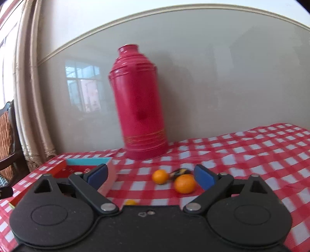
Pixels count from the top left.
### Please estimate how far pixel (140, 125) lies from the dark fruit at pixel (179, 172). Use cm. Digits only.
19.2

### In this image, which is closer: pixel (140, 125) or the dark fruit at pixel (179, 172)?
dark fruit at pixel (179, 172)

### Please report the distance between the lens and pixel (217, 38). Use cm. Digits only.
44.0

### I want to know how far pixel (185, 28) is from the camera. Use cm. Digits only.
45.2

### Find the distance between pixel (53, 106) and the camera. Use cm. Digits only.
64.1

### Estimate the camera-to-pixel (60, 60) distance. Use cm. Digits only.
57.2

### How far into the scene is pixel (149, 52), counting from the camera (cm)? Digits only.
50.3

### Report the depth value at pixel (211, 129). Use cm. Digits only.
53.4

